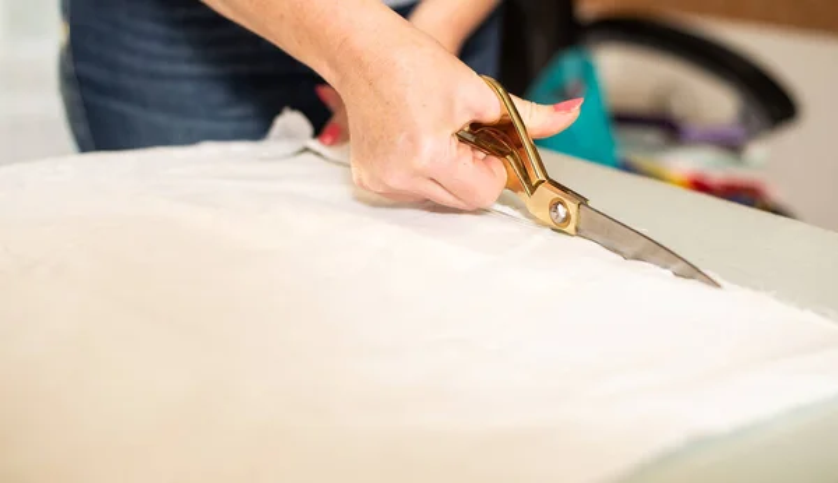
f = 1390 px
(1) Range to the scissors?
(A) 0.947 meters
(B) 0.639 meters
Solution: A
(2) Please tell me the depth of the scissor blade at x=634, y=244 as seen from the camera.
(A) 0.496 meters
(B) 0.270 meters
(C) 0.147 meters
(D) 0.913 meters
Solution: D
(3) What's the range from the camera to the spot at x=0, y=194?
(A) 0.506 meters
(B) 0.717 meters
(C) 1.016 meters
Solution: C
